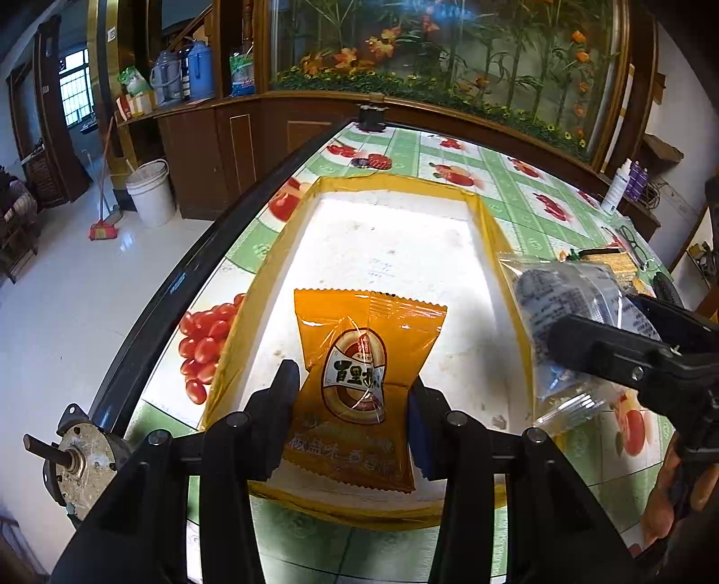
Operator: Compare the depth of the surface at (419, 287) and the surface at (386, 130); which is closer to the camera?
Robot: It's the surface at (419, 287).
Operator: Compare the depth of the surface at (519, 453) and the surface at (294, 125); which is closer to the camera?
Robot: It's the surface at (519, 453).
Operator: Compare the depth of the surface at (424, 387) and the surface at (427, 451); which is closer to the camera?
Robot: It's the surface at (427, 451).
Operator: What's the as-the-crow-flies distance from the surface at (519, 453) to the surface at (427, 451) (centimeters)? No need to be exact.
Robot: 3 cm or so.
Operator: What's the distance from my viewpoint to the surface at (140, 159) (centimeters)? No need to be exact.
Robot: That's 133 cm.
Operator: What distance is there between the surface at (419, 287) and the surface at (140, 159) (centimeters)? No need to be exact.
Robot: Approximately 203 cm.
